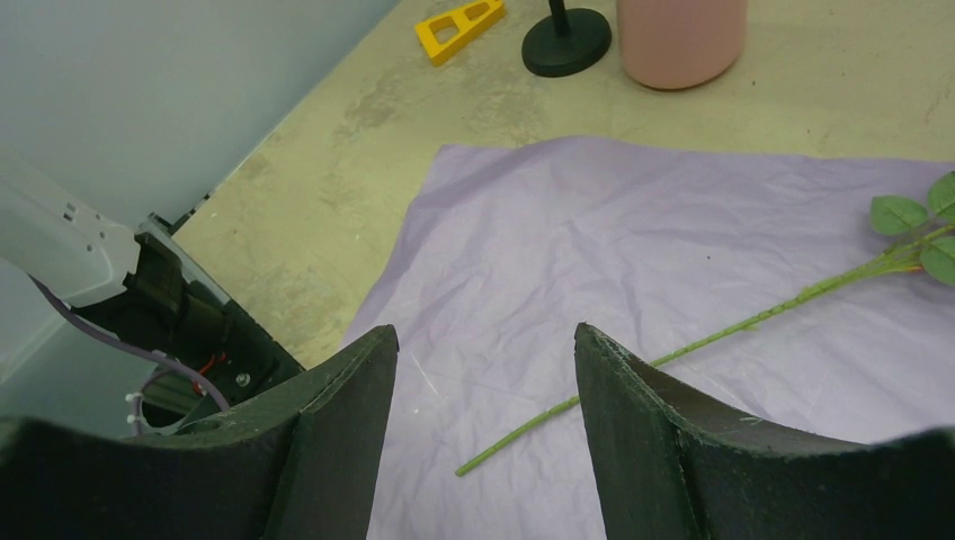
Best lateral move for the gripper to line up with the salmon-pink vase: right.
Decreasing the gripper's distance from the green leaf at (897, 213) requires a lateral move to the right.
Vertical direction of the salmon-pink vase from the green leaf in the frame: up
